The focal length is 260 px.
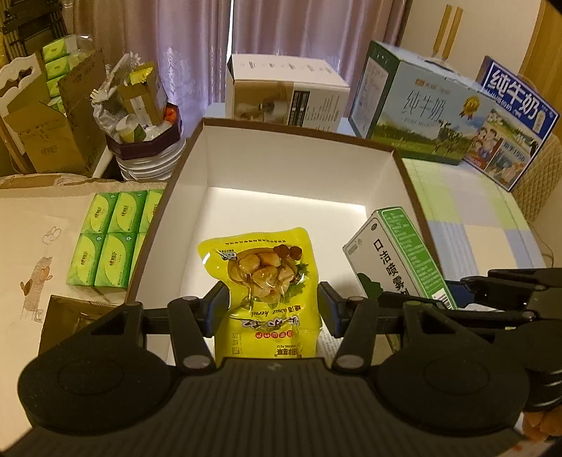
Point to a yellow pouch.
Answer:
[265, 281]

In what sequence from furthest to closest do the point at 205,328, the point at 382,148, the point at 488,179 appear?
the point at 488,179, the point at 382,148, the point at 205,328

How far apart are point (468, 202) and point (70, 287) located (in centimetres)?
82.3

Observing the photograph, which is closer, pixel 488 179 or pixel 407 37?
pixel 488 179

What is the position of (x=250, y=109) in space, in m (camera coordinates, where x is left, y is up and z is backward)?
(0.038, 0.160, -0.346)

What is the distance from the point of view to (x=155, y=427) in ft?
0.118

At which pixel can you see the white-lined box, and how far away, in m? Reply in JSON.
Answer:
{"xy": [295, 165], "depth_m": 0.319}

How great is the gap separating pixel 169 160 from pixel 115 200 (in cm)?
34.8

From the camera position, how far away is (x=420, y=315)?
0.081m

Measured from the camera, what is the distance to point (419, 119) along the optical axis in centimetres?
38.7

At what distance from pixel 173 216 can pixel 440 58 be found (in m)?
0.974

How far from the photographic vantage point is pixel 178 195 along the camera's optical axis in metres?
0.226

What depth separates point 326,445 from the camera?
35mm

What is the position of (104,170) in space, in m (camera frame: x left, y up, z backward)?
(0.630, 0.194, -0.800)

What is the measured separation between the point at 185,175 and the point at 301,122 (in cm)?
21.5

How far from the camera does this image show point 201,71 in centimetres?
112.0

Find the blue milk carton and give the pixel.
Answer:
(513,116)

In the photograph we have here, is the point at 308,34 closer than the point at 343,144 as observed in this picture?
No

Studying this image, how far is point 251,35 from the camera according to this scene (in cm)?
98.0

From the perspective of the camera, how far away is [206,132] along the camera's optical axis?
0.277 meters
